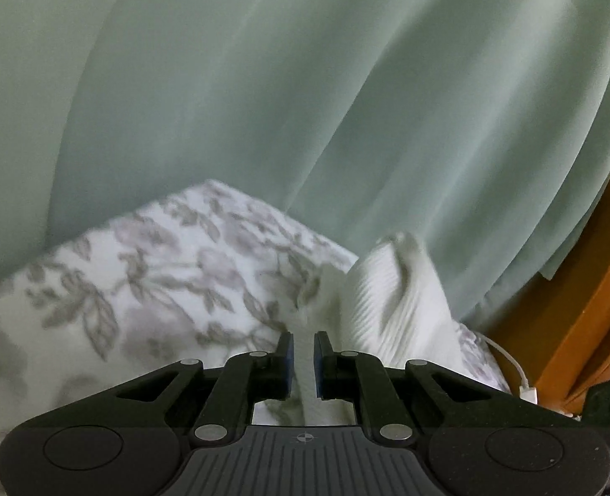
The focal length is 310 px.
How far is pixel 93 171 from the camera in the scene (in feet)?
1.20

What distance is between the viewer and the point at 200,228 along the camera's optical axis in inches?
13.34

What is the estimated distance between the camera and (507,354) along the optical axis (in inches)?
18.18

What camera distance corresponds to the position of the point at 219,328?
228mm

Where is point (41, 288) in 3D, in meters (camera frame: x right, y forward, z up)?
(-0.176, 0.151, -0.023)

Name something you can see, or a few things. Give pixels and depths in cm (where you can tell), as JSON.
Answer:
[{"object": "green curtain", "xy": [308, 87], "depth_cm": 44.7}, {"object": "floral bedspread", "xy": [141, 284], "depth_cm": 21.6}, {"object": "white ribbed garment", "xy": [392, 296]}, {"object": "white charging cable", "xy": [528, 394]}]

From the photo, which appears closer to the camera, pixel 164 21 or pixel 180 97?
pixel 164 21

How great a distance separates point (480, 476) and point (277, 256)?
1.166 ft

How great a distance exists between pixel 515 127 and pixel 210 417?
23.29 inches

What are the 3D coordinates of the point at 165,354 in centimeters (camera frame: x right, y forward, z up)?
(-9.0, 17.8, -6.7)

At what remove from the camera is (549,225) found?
44.7cm

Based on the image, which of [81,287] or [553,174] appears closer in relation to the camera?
[81,287]

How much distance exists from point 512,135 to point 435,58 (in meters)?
0.19

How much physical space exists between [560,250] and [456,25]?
1.481ft

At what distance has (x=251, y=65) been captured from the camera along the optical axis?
445 millimetres

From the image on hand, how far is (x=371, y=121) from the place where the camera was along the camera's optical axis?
1.502 ft

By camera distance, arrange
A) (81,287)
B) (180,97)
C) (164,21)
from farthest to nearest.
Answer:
(180,97) > (164,21) > (81,287)

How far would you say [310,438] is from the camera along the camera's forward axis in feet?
0.19
